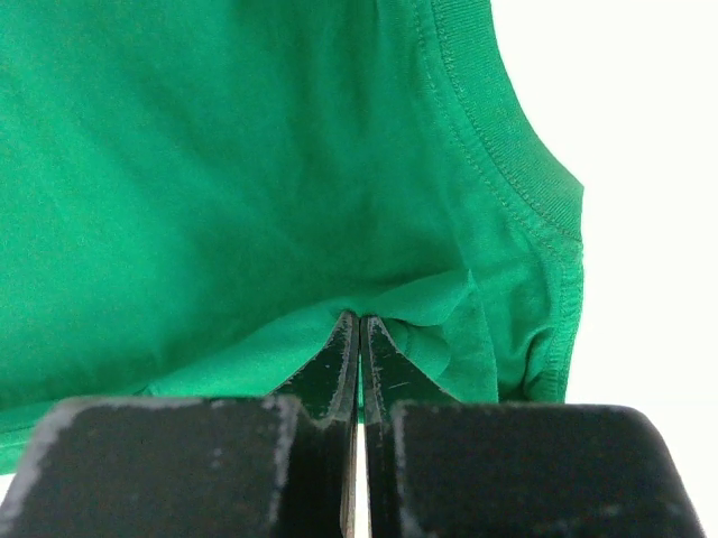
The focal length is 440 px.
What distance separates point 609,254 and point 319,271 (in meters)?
0.12

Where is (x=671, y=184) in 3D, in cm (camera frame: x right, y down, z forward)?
(12.0, -3.0, 16.4)

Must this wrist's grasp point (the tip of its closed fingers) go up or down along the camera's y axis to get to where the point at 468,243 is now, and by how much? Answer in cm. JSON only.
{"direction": "up", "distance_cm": 2.5}

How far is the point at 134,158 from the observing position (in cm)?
19.7

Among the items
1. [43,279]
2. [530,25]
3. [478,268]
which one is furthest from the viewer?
[43,279]

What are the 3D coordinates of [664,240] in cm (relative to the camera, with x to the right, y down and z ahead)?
(12.4, -0.9, 17.3)

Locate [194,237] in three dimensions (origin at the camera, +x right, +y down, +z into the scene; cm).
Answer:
(-7.6, -1.3, 21.0)

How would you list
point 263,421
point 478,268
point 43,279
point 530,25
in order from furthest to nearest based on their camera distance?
point 43,279, point 478,268, point 530,25, point 263,421

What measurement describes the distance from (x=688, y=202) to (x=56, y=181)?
0.898 feet

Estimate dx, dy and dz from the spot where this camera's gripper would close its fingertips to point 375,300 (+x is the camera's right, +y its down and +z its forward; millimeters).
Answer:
(10, -1, 41)

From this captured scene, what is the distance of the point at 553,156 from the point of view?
0.535 ft

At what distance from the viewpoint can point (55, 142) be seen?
0.660 ft

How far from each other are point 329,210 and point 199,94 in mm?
70

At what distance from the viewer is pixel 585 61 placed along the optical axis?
0.502 feet

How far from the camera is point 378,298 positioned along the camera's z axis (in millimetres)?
191

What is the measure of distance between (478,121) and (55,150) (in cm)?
18.7

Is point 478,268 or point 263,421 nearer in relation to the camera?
point 263,421

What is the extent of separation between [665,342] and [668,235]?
0.168 feet

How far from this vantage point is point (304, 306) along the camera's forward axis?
20.9cm

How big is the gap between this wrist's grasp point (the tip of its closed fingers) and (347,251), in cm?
5.3

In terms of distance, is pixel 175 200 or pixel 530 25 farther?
pixel 175 200

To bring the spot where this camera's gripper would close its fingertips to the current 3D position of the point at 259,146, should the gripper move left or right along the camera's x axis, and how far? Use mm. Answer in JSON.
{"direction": "left", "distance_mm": 39}

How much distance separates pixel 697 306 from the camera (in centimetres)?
18.1

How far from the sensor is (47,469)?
0.03m

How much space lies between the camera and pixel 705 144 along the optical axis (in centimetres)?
15.6

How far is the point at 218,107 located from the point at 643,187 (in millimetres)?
171

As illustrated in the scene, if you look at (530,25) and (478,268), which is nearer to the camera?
(530,25)
